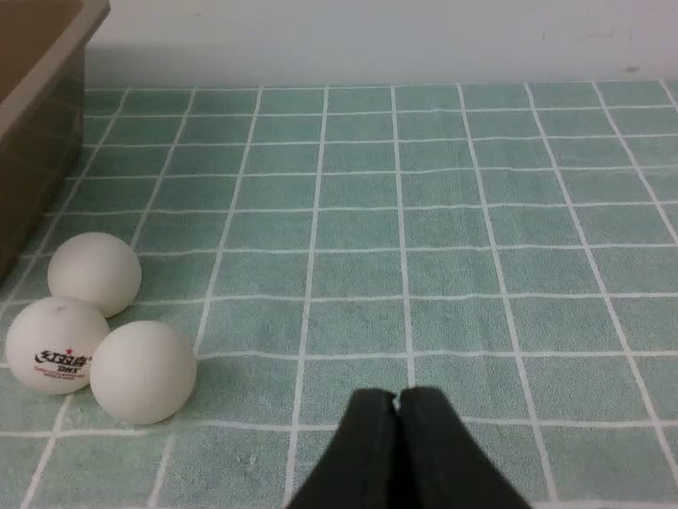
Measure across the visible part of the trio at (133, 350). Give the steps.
True size ≈ 7.2 cm
Edges: (48, 297), (193, 387)
Apparent size = √((193 − 48)² + (387 − 297)²) = 171 px
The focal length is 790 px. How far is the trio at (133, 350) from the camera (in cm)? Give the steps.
Depth = focal length × true size ÷ apparent size = 790 × 7.2 ÷ 171 = 33.3 cm
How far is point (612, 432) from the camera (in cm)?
30.3
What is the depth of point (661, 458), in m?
0.29
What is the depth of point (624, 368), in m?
0.33
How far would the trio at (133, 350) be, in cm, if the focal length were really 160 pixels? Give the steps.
Depth = focal length × true size ÷ apparent size = 160 × 7.2 ÷ 171 = 6.7 cm
